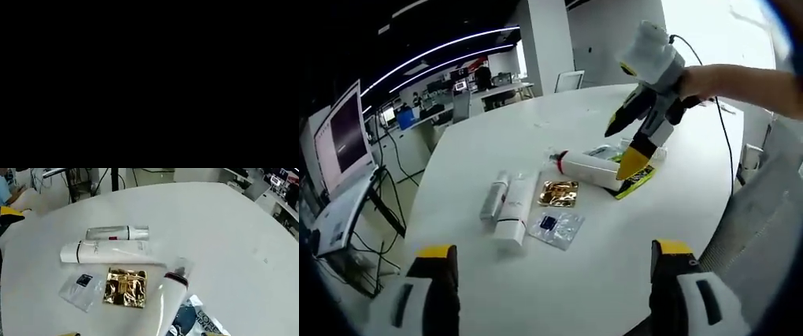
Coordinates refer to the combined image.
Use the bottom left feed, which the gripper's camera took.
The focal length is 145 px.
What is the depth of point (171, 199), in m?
0.430
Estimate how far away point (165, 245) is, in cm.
28.8
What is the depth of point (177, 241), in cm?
29.9
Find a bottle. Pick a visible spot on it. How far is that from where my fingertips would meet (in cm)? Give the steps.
Where the fingertips would meet: pixel (153, 329), depth ≈ 12.8 cm
Bottle: pixel (150, 321), depth ≈ 15.6 cm
Forward = object depth - fingertip depth = 15.6 - 12.8 = 2.8 cm
Right of the fingertips ≈ -0.1 cm
Down from the fingertips ≈ 0.2 cm
Distance = √(forward² + right² + down²) = √(2.8² + (-0.1)² + 0.2²) = 2.8 cm
